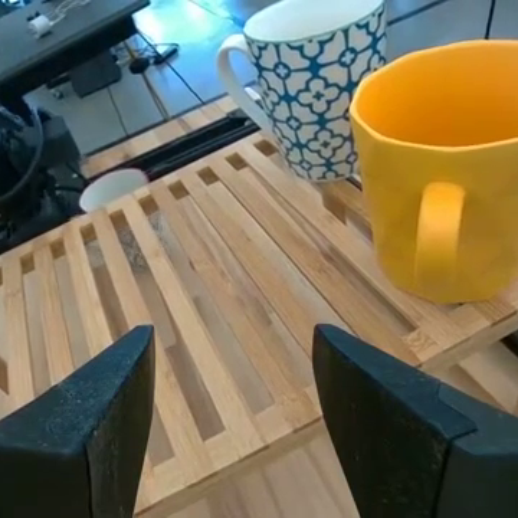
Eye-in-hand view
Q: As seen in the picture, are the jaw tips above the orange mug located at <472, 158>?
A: no
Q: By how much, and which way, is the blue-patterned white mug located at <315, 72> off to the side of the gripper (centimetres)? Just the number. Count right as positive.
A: +5.8
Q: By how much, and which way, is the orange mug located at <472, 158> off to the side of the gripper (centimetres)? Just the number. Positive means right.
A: +8.9
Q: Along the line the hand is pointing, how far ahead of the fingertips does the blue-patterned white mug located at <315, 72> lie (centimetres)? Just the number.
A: 19.0
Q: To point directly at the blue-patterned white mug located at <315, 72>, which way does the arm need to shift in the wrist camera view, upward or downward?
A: up
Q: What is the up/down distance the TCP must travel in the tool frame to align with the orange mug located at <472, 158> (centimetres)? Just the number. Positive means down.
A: -3.2
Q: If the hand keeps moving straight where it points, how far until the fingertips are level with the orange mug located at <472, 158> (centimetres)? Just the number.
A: 7.3
